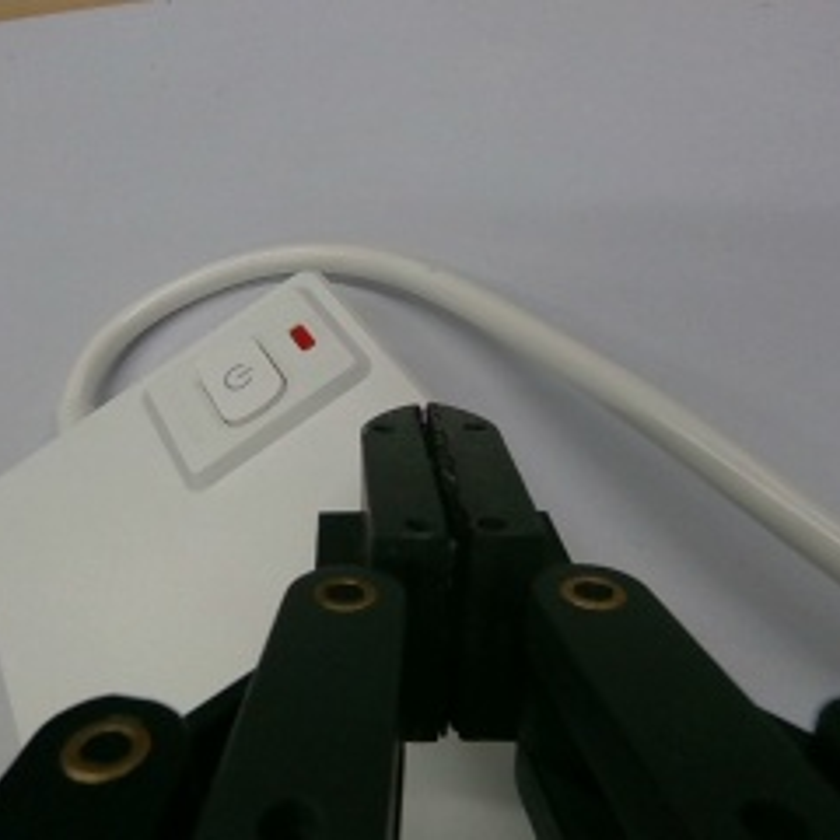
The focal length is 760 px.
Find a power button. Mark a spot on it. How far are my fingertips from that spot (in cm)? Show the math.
Where the fingertips would meet: pixel (419, 463), depth ≈ 11.2 cm
Power button: pixel (239, 376), depth ≈ 14.0 cm
Forward = object depth - fingertip depth = 14.0 - 11.2 = 2.8 cm
Right of the fingertips ≈ -3.1 cm
Down from the fingertips ≈ -1.4 cm
Total distance = √(forward² + right² + down²) = √(2.8² + (-3.1)² + (-1.4)²) = 4.4 cm
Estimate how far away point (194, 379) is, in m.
0.14
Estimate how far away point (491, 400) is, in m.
0.15
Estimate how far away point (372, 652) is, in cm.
6.4
